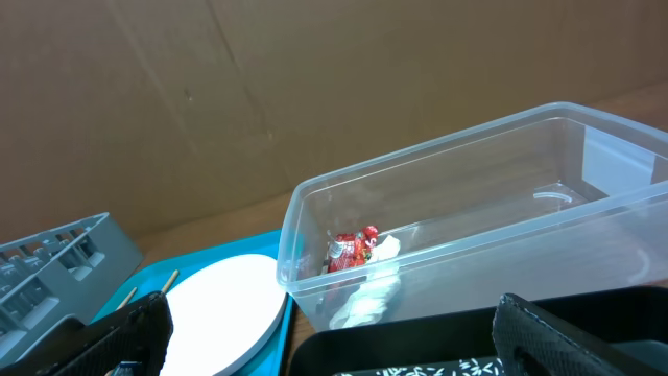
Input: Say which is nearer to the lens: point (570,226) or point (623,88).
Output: point (570,226)
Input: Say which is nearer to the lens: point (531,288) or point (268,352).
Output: point (531,288)
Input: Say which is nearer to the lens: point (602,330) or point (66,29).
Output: point (602,330)
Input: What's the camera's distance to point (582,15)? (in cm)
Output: 51.2 cm, roughly.
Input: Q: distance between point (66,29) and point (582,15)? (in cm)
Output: They're about 81.3 cm apart.
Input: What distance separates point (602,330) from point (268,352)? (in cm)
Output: Straight line: 27.4 cm.
